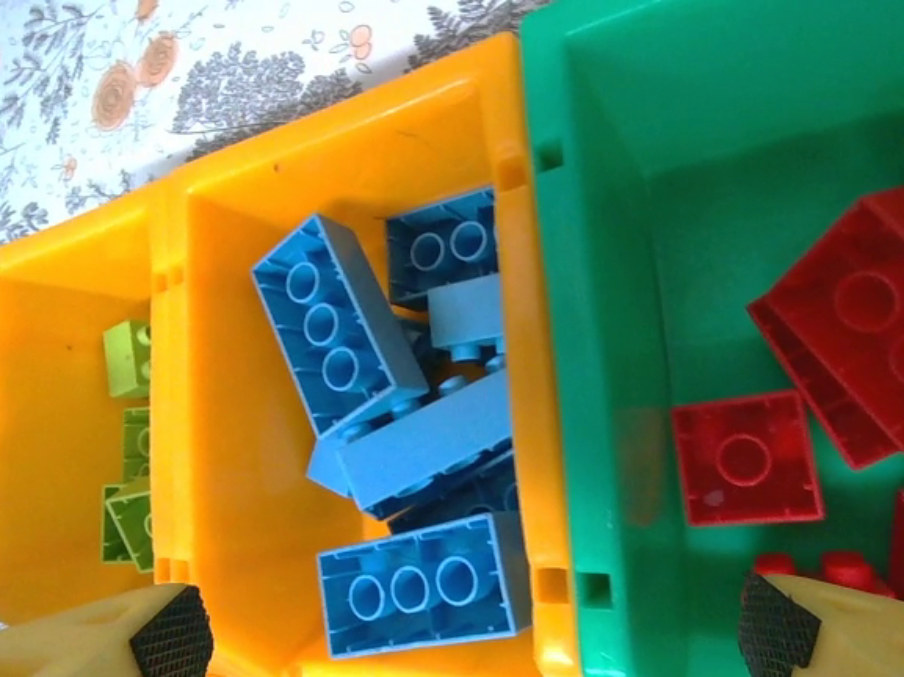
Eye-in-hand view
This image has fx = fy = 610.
(1) Panning a tight window horizontally from the blue lego @ (447, 583) toward the lime green brick @ (126, 340): is that a pan to the right or left?
Solution: Left.
(2) With equal real widths, which would appear narrower in the image: the blue lego @ (447, 583) or the lime green brick @ (126, 340)?
Solution: The lime green brick.
(3) If fog creeps into the image from the bottom edge, which of the blue lego @ (447, 583) or the blue brick @ (464, 309) is swallowed first?
Solution: The blue lego.
(4) In this photo, which edge of the lime green brick @ (126, 340) faces toward the blue brick @ (464, 309): right or left?
Solution: Right.
